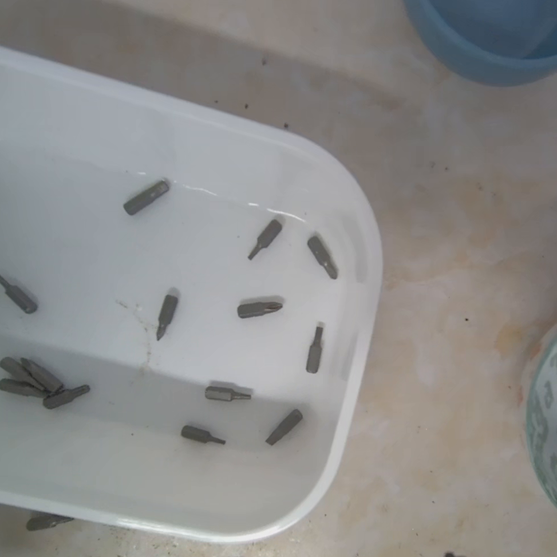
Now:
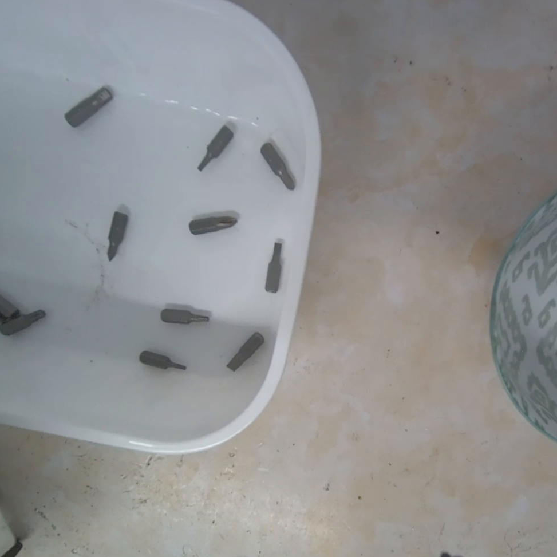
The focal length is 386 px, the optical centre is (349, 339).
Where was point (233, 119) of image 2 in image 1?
[282, 214]
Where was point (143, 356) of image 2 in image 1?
[185, 430]
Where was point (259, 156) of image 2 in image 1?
[305, 248]
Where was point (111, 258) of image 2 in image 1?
[159, 337]
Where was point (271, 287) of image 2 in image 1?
[311, 368]
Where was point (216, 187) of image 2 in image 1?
[264, 274]
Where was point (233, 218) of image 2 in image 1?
[278, 304]
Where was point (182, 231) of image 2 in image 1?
[230, 314]
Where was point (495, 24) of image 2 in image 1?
[522, 138]
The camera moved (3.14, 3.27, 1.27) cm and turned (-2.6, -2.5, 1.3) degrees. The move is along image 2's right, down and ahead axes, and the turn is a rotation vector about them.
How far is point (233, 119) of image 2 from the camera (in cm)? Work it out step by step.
Match in image 1: (282, 214)
Lens distortion: small, but non-square pixels can throw off triangulation
Depth by eye ≈ 20.2 cm
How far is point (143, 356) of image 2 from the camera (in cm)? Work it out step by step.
Match in image 1: (185, 430)
Lens distortion: small, but non-square pixels can throw off triangulation
Depth by eye ≈ 21.6 cm
